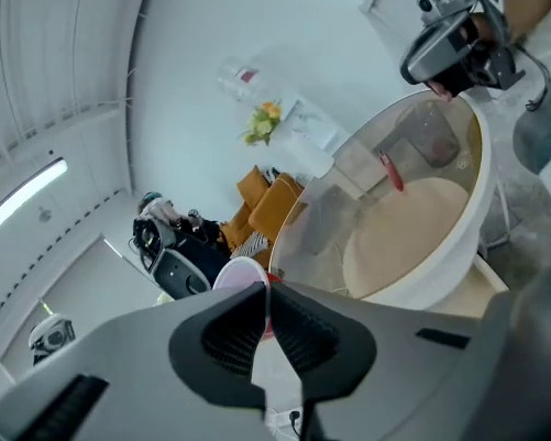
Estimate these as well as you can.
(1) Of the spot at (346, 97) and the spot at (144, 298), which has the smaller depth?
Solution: It looks like the spot at (346, 97) is nearer.
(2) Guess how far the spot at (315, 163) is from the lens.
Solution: Somewhere near 0.55 m.
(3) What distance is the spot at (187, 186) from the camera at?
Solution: Approximately 2.10 m.
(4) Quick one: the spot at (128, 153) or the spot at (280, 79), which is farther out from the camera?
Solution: It's the spot at (128, 153).
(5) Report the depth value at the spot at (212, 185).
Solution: Maybe 1.92 m.
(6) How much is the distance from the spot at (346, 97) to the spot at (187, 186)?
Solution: Roughly 2.13 m in a straight line.
